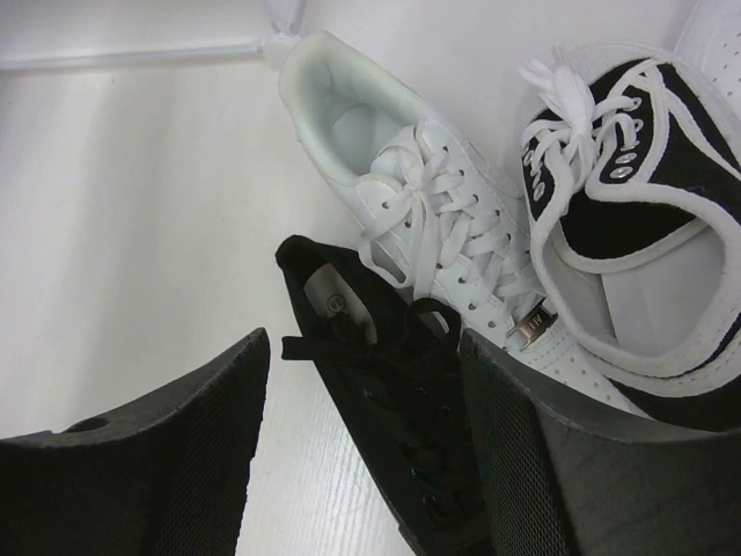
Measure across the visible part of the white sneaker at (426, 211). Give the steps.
Physical span ≈ 23.7 cm
Opposite edges: (281, 75), (639, 411)
Span in the image = sqrt((639 - 281)^2 + (411 - 75)^2) = 491 px
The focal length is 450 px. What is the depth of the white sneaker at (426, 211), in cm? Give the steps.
Depth = focal length * physical span / span in the image = 450 * 23.7 / 491 = 21.7 cm
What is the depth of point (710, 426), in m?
0.143
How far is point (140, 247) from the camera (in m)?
0.385
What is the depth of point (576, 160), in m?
0.214
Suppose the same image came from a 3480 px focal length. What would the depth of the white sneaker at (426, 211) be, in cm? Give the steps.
Depth = focal length * physical span / span in the image = 3480 * 23.7 / 491 = 168.0 cm
